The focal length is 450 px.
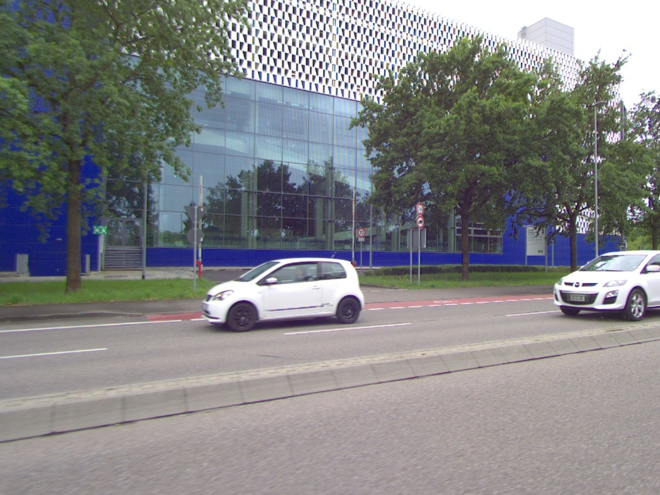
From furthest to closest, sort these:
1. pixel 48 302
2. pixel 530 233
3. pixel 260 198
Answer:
1. pixel 260 198
2. pixel 530 233
3. pixel 48 302

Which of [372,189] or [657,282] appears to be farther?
[372,189]

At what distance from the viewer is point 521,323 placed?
9205 millimetres

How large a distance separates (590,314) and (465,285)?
10163mm

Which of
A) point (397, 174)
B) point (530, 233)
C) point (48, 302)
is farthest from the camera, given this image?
point (530, 233)

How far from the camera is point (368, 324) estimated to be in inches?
371

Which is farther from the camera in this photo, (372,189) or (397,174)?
(372,189)

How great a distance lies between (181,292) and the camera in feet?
53.1

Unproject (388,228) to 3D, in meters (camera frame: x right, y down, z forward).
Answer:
(9.09, -2.76, 68.94)

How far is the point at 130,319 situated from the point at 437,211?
19.6 metres

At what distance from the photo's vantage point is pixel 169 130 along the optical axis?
21.6 m

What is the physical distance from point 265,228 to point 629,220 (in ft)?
135

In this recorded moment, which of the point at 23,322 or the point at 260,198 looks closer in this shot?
the point at 23,322

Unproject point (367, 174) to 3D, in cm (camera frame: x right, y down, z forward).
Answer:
(238, -437, 2810)

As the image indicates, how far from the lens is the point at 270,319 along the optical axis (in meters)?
9.60

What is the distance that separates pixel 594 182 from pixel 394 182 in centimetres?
1324

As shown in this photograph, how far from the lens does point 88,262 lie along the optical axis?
30838mm

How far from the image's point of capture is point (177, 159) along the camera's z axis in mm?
18072

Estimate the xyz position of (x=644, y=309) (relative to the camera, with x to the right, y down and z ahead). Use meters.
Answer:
(7.45, 1.42, 10.06)

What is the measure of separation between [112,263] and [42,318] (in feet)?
79.6

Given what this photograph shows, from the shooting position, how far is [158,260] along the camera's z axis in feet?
129

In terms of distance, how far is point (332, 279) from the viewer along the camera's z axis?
1019 cm

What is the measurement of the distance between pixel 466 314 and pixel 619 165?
23898mm
